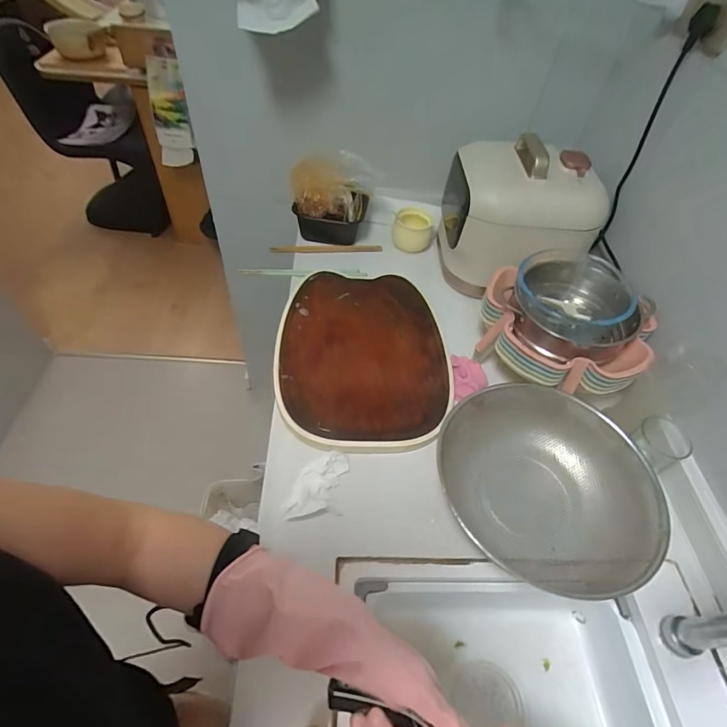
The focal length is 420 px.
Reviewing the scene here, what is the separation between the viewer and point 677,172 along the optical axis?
27.22 inches

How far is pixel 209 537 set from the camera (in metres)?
0.37

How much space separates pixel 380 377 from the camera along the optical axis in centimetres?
67.0

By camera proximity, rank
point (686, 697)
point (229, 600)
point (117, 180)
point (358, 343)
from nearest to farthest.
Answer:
point (229, 600) < point (686, 697) < point (358, 343) < point (117, 180)

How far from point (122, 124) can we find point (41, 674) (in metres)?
2.12

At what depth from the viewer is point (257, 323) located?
1.61 metres

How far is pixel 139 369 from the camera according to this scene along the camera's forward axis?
1652 mm

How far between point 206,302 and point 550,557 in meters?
1.62

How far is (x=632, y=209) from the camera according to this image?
0.76 metres

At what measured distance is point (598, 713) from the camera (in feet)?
1.77

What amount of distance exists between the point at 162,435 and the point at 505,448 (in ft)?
5.00

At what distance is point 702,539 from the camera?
0.55 meters

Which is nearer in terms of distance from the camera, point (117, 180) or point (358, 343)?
point (358, 343)

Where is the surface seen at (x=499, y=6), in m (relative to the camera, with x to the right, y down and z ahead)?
(0.242, -0.637, 0.743)

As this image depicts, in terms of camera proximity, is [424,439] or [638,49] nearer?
[424,439]

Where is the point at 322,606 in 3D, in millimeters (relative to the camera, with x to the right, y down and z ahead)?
(-35, 203, 349)

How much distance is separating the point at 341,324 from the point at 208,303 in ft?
3.99

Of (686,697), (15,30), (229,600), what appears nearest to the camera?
(229,600)

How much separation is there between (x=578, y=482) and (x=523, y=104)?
1.03 m

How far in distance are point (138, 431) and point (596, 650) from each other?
1.69m

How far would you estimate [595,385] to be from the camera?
60.9 cm

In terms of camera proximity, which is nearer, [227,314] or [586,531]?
[586,531]

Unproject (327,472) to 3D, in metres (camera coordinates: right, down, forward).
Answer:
(-0.050, 0.151, 0.580)
